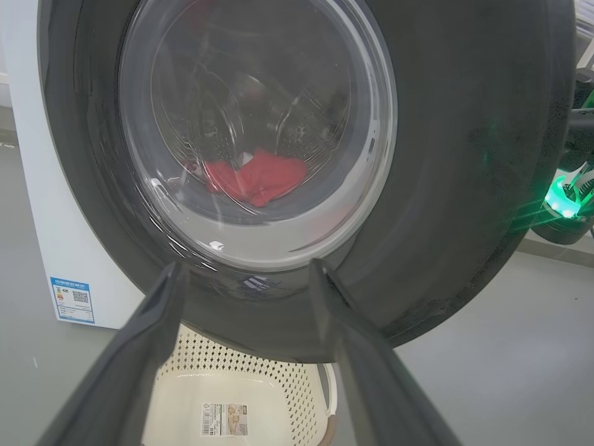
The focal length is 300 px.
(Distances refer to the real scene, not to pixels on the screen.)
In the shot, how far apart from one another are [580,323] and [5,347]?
5.846 feet

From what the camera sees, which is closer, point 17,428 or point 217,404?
point 17,428

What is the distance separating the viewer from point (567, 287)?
143.1 cm

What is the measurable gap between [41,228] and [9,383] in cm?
25.3

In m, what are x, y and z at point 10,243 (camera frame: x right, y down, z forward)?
(-0.651, 0.045, 0.597)

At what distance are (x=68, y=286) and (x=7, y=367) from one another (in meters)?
0.156

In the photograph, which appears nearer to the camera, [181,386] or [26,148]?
[26,148]

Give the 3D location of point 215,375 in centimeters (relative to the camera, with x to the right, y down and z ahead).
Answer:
(-15.6, 29.2, 55.0)

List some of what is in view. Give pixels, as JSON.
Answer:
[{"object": "glass", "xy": [258, 176]}]

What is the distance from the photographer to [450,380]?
773 millimetres

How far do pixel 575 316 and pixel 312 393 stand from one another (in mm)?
1298

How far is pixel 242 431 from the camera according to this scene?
0.486 metres

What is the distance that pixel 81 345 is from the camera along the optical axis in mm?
495

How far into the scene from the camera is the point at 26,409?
0.383 meters

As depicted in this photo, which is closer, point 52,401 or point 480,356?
point 52,401

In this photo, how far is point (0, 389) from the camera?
38.5 centimetres

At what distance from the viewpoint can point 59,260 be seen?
454 millimetres

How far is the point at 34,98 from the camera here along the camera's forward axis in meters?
0.336
